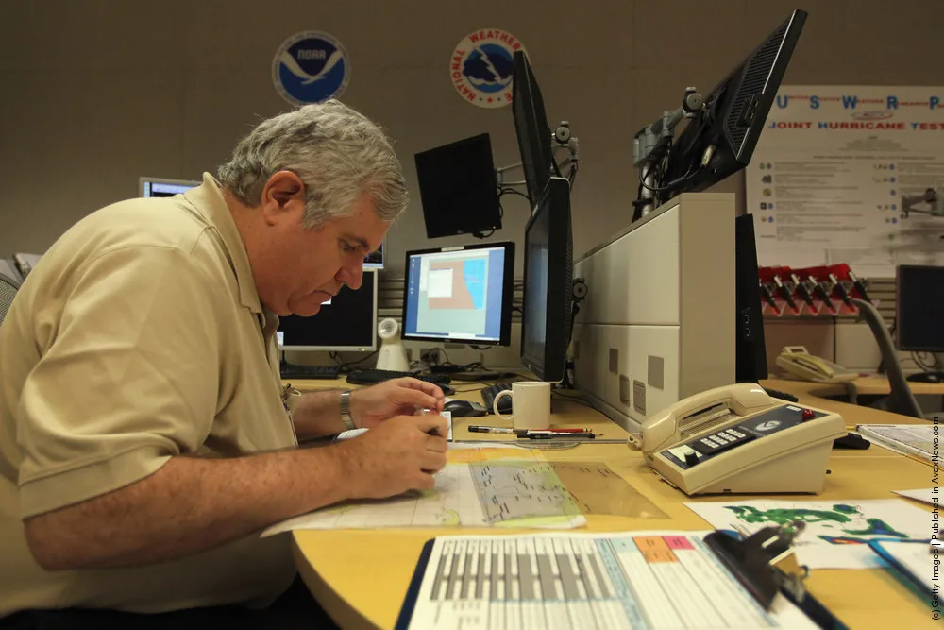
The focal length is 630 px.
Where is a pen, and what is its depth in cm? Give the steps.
Position in the image: (553, 435)
Opposite edges: (518, 435), (596, 436)
Span in pixels = sqrt((596 - 518)**2 + (436 - 435)**2) = 78 px
True span ~ 12.4 cm
Distance from the camera = focal length * true span / span in pixels = 630 * 12.4 / 78 = 100.2 cm
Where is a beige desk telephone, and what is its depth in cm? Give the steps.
Position in the image: (740, 443)
Opposite edges: (629, 441), (842, 435)
Span in pixels = sqrt((842 - 629)**2 + (441 - 435)**2) = 213 px
True span ~ 25.5 cm
Distance from the camera = focal length * true span / span in pixels = 630 * 25.5 / 213 = 75.4 cm
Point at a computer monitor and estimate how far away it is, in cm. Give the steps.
Position in the image: (547, 283)
Opposite edges: (544, 380), (553, 178)
Span in pixels = sqrt((553 - 544)**2 + (380 - 178)**2) = 202 px
True span ~ 34.5 cm
Distance from the camera = focal length * true span / span in pixels = 630 * 34.5 / 202 = 107.6 cm
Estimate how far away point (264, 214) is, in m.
0.80
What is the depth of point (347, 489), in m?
0.69
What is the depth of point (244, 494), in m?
0.65
